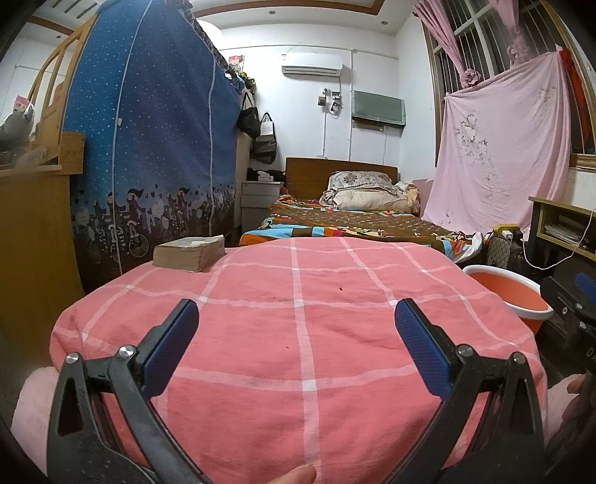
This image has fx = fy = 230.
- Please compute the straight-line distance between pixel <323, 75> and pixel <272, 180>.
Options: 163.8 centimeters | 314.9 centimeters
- 163.8 centimeters
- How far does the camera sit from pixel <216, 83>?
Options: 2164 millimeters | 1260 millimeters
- 1260 millimeters
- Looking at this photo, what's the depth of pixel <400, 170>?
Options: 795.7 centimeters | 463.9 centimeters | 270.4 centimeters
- 270.4 centimeters
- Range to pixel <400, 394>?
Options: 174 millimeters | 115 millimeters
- 115 millimeters
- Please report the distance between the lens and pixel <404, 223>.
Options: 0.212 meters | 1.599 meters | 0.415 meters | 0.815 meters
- 1.599 meters
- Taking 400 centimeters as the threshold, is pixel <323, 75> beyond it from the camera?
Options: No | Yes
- No
